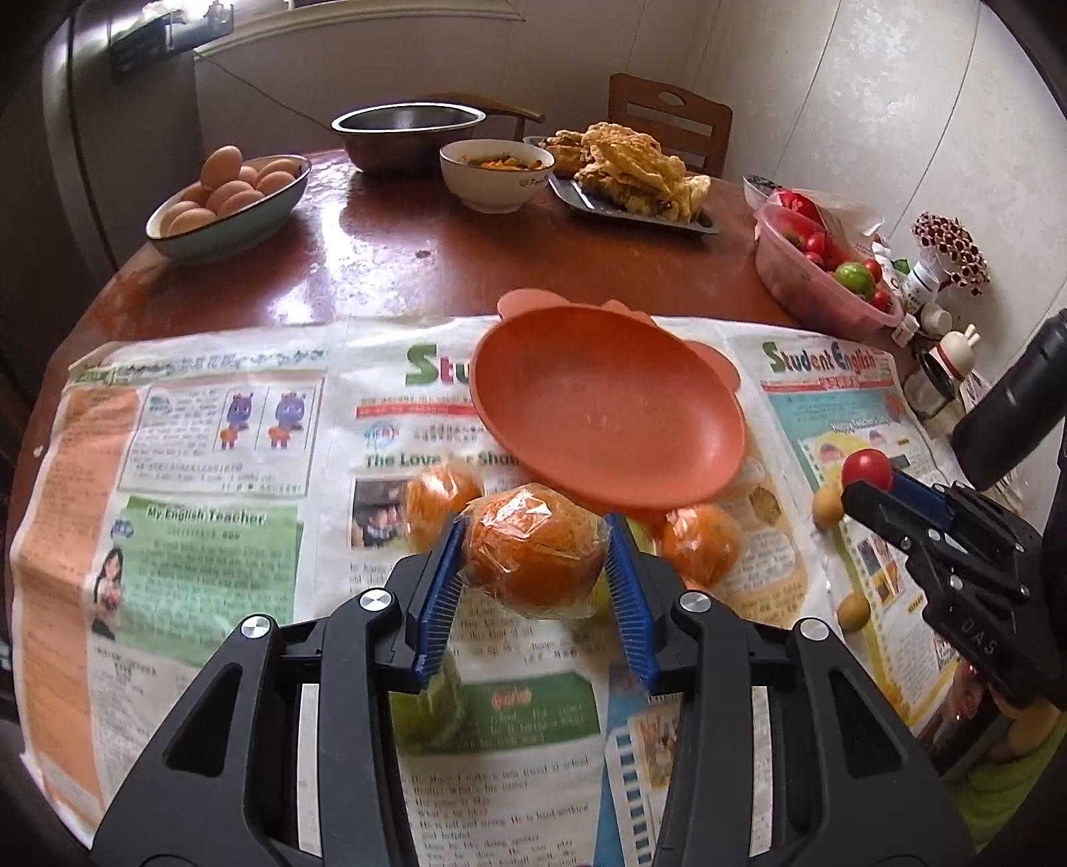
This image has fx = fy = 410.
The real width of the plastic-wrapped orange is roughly 36 mm.
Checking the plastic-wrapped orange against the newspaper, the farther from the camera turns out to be the newspaper.
